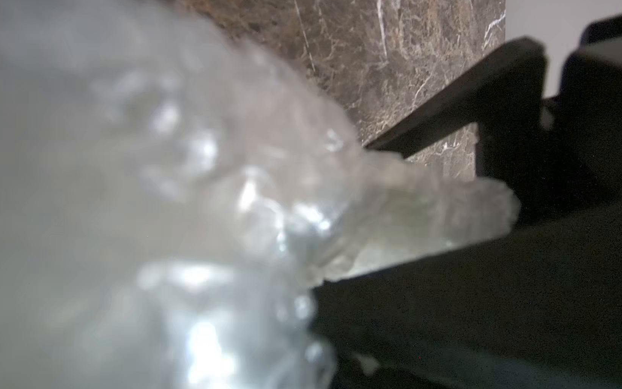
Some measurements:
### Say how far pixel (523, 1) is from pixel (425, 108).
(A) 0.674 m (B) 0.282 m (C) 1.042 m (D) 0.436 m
D

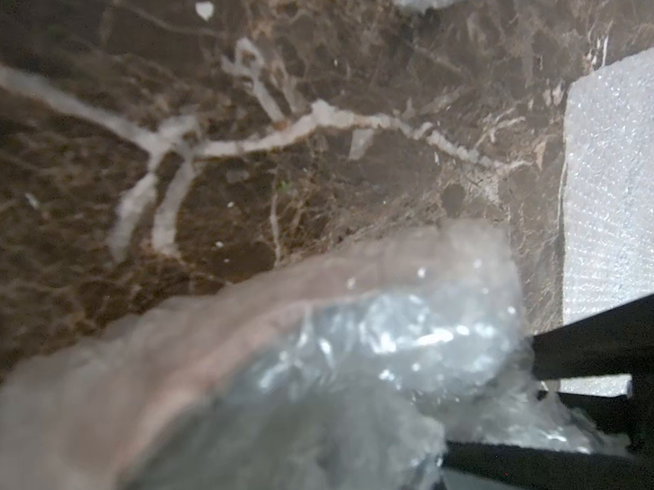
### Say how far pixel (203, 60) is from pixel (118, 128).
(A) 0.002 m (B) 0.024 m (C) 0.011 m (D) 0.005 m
B

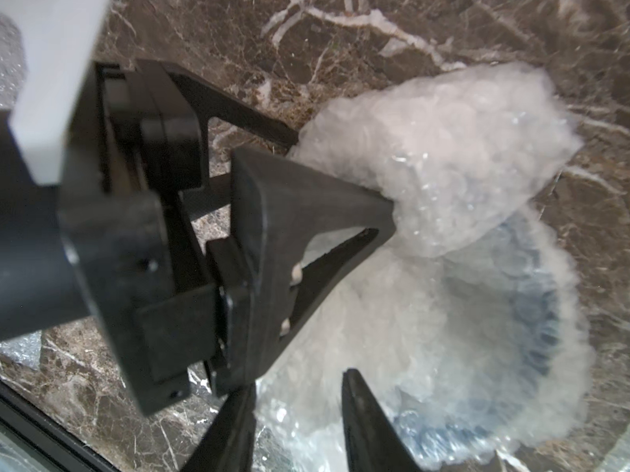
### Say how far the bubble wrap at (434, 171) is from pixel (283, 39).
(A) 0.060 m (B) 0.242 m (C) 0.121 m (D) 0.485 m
C

